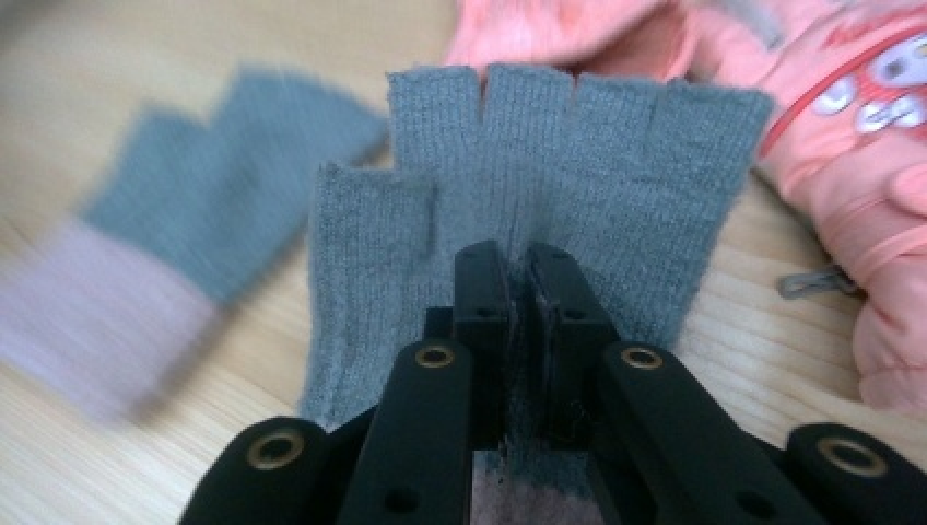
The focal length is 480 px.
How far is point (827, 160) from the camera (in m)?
0.15
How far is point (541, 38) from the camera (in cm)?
16.8
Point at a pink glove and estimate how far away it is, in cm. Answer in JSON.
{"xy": [606, 38], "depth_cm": 16.1}
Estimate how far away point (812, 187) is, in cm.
15.8
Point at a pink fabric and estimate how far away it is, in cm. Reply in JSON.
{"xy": [103, 318], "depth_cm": 18.5}
